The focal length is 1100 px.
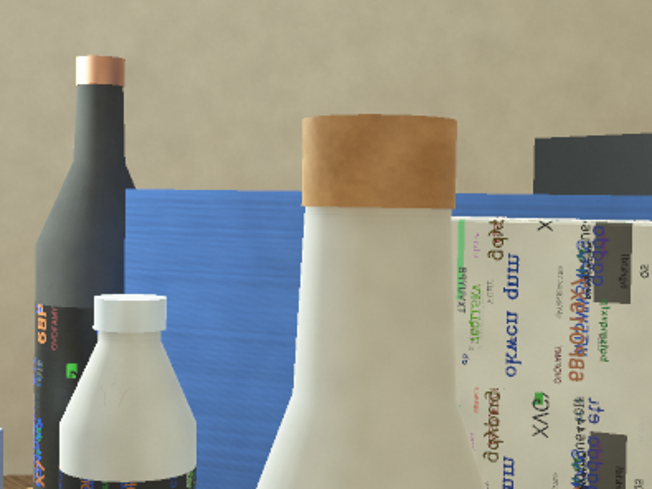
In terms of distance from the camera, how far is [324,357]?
20.7 centimetres

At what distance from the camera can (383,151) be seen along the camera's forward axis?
0.663ft

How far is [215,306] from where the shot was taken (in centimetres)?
56.7

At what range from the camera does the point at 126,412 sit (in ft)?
1.426

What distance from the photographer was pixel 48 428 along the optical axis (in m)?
0.655

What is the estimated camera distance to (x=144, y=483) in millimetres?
434

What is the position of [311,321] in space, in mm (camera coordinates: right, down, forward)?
(-3, 15, 210)

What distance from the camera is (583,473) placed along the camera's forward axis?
31.7 cm

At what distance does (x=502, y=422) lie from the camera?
32.6 centimetres

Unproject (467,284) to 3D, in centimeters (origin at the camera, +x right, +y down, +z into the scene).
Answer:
(4.2, 1.2, 32.9)

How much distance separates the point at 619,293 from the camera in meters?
0.312
